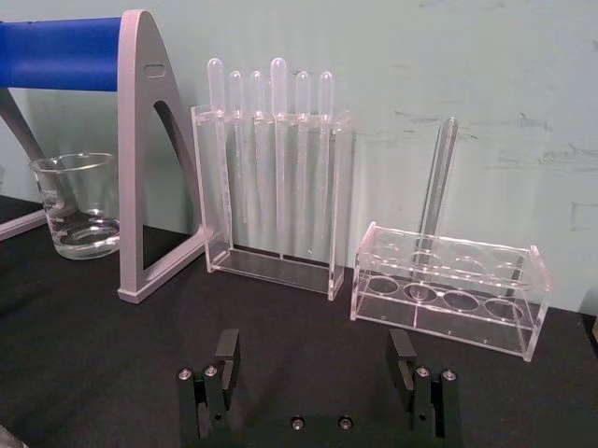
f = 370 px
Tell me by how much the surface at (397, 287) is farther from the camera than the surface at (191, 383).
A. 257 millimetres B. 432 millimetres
A
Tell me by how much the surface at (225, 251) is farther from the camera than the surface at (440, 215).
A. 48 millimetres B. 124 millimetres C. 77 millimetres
C
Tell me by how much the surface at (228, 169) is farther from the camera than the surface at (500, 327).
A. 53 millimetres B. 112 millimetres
B
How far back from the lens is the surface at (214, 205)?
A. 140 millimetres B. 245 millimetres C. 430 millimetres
C
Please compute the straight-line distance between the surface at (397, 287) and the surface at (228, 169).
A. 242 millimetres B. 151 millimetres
A
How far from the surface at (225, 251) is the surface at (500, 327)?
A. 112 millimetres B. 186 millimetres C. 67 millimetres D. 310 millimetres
D
